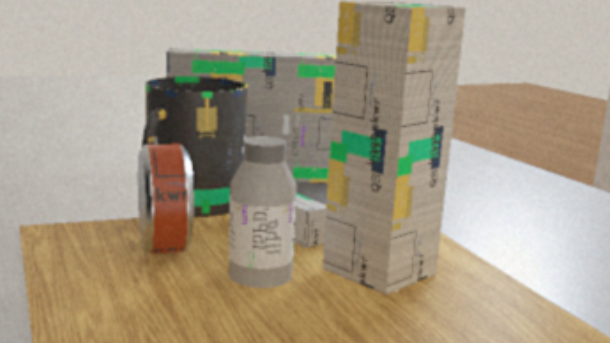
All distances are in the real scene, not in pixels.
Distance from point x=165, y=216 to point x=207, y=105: 14.2 centimetres
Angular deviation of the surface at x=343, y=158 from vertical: 0 deg
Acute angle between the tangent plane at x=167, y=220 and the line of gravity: 5 deg
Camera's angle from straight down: 75 deg
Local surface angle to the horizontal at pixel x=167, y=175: 49 deg
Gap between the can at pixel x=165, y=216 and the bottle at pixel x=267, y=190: 2.9 centimetres
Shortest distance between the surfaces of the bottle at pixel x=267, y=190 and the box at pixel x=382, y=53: 2.6 centimetres
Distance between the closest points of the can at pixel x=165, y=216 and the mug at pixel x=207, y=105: 1.9 centimetres
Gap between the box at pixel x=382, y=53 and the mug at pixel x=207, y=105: 14.7 centimetres
